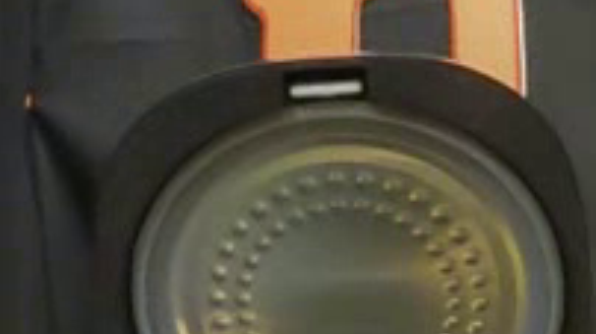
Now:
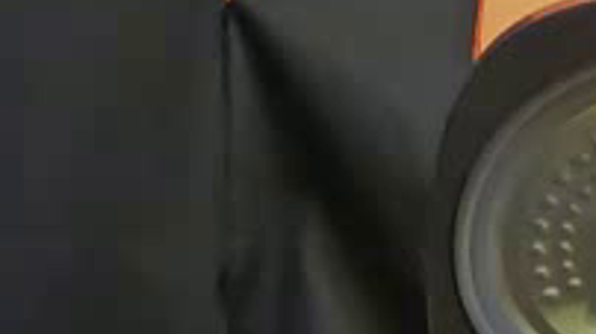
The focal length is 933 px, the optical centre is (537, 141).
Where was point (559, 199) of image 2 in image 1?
[229, 270]
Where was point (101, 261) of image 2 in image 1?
out of view
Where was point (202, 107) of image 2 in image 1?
[15, 211]
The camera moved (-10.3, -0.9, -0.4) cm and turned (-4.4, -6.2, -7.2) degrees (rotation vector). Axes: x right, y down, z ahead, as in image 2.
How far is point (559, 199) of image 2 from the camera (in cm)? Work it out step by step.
In image 1: (229, 270)
Lens distortion: too large to triangulate
Depth ≈ 39.9 cm
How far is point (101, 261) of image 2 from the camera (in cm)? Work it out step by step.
In image 1: out of view, so can't triangulate
Depth ≈ 84.4 cm
